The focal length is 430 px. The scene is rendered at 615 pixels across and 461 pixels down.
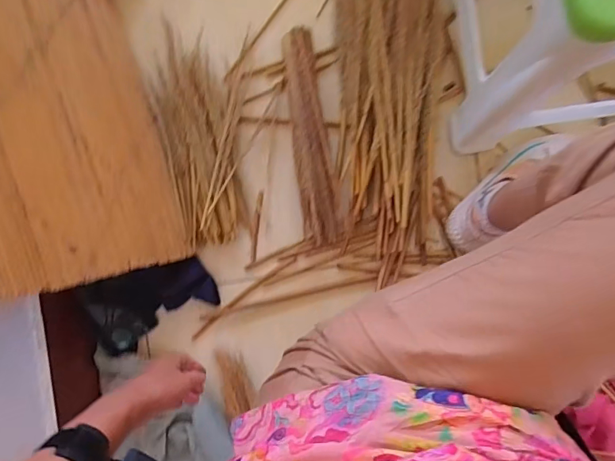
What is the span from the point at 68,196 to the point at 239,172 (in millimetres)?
269

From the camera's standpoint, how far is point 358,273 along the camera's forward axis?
27.98 inches

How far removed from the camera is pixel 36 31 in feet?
1.78

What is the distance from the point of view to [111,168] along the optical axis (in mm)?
594

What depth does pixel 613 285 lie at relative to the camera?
28.7cm

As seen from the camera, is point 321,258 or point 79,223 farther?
point 321,258

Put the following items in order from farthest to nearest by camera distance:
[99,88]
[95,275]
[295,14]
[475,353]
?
[295,14], [99,88], [95,275], [475,353]

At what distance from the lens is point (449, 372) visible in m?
0.30

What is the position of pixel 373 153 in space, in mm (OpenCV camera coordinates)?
(101, -118, 652)

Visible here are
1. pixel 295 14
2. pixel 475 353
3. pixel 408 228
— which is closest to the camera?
pixel 475 353

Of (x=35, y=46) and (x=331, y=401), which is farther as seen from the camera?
(x=35, y=46)

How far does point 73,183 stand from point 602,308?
555 mm

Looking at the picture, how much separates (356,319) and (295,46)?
479 millimetres

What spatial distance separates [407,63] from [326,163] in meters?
0.19

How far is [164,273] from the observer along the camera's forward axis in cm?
71.4

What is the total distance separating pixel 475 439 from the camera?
281 mm

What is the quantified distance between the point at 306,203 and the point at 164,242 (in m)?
0.22

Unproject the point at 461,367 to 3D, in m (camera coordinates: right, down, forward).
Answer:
(0.109, 0.097, 0.301)

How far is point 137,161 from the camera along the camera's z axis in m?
0.65

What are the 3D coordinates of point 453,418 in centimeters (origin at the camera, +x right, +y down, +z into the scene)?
(9.8, 12.6, 28.5)

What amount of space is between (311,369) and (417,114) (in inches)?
17.26

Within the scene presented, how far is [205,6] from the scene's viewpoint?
807 millimetres

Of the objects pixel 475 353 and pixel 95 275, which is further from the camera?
pixel 95 275
